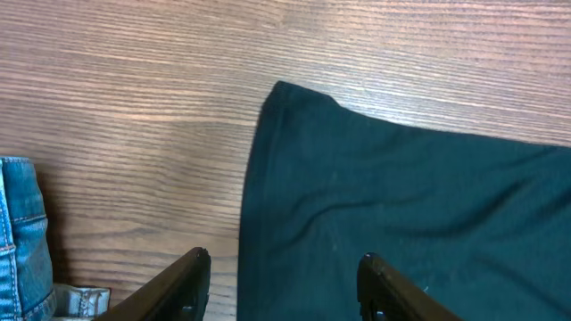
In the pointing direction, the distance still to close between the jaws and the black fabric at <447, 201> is 4.9 in.
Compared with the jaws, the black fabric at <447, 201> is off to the right.
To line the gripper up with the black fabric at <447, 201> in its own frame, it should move 5.1 in to the right and 2.3 in down.
